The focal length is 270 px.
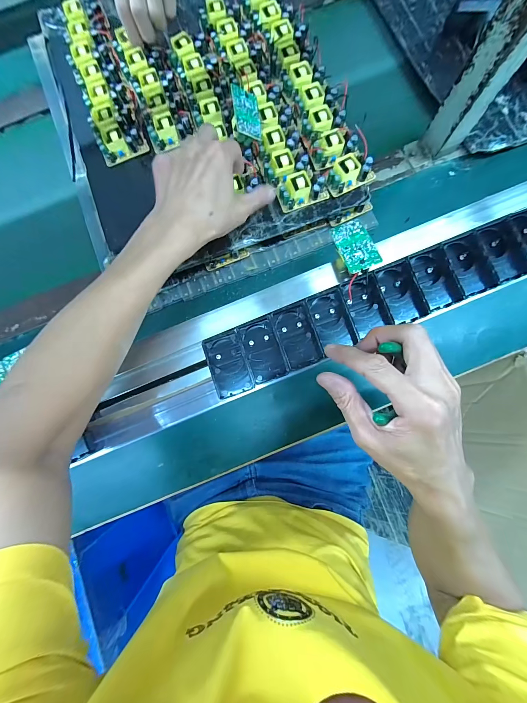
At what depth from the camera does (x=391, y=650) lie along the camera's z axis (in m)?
0.251

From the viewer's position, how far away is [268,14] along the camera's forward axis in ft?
1.249

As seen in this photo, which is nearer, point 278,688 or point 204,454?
point 278,688

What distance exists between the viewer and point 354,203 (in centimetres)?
35.9

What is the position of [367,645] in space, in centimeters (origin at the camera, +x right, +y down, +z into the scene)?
(9.7, 27.6, 25.5)

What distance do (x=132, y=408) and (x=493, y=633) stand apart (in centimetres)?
42.1

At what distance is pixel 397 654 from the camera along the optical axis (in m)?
0.247

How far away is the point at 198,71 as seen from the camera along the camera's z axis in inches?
14.67

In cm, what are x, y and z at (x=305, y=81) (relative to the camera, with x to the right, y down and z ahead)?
(5.6, -36.5, 36.8)

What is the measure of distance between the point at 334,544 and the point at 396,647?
181mm

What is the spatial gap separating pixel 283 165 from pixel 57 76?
0.392 metres

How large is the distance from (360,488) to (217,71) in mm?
711

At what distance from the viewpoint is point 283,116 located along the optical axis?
1.176 ft

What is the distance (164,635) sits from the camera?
226 millimetres

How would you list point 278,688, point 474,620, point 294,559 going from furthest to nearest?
point 294,559 → point 474,620 → point 278,688

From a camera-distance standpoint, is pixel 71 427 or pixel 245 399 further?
pixel 245 399

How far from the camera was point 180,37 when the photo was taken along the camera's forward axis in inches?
14.89

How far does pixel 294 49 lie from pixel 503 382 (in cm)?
57.9

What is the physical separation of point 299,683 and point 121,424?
0.281 meters

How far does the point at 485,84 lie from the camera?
0.307 meters

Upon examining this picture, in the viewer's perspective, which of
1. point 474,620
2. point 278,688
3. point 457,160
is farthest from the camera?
point 457,160

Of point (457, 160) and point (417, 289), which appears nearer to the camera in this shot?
point (417, 289)

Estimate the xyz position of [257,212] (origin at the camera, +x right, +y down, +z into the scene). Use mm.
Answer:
(-8, -185, 364)
